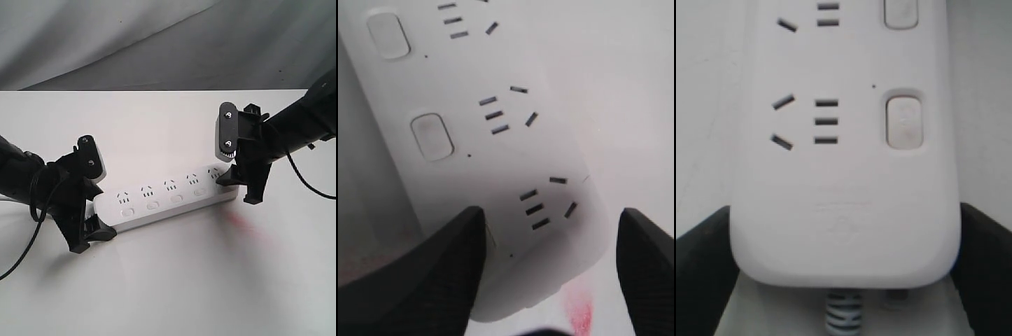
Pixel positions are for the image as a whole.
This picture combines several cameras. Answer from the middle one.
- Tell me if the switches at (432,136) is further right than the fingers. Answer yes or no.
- No
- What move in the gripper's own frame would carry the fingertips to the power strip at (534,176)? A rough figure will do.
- 0.01 m to the left, 0.01 m up, 0.03 m forward
